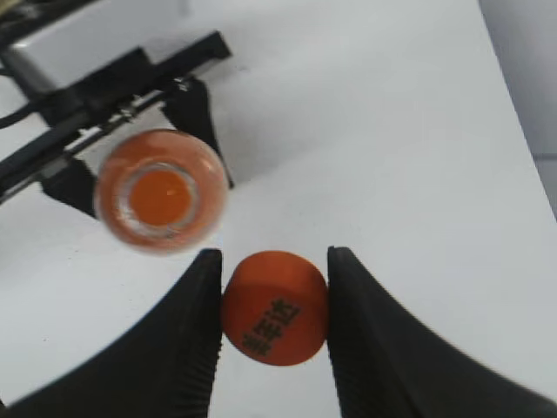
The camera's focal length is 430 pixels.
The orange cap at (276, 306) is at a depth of 105 mm.
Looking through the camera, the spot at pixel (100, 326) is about 359 mm away.
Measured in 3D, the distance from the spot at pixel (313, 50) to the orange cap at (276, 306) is 340 mm.
